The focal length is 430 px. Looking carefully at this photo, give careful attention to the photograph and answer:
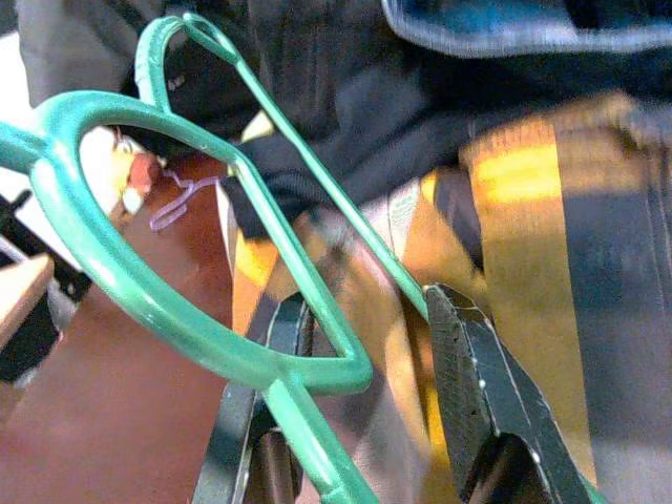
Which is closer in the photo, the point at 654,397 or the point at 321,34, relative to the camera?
the point at 654,397

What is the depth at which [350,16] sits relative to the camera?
155 mm

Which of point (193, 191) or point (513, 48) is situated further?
point (193, 191)

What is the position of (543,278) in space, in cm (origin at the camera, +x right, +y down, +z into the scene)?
(5.8, 0.8, 12.2)

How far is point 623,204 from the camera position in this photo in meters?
0.12

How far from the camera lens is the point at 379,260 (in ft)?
0.50

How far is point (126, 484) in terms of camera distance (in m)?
0.26

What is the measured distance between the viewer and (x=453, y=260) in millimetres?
141

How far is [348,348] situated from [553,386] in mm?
61

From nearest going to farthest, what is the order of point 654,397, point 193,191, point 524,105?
1. point 654,397
2. point 524,105
3. point 193,191

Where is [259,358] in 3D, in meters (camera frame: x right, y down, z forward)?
(-0.013, 0.017, 0.068)

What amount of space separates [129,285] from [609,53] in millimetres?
146

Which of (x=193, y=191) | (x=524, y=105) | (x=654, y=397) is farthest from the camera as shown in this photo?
(x=193, y=191)

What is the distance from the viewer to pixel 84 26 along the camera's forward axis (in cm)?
53.6

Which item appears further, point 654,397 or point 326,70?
point 326,70

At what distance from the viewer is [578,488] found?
2.38 inches

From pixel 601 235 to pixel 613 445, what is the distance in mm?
54

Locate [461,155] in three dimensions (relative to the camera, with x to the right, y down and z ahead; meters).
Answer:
(0.042, -0.033, 0.150)

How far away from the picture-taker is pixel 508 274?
128mm

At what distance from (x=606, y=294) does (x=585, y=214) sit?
23 millimetres

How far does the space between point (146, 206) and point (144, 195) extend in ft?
0.12

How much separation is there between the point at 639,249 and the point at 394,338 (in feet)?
0.25

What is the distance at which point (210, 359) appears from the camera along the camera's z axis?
0.203 feet
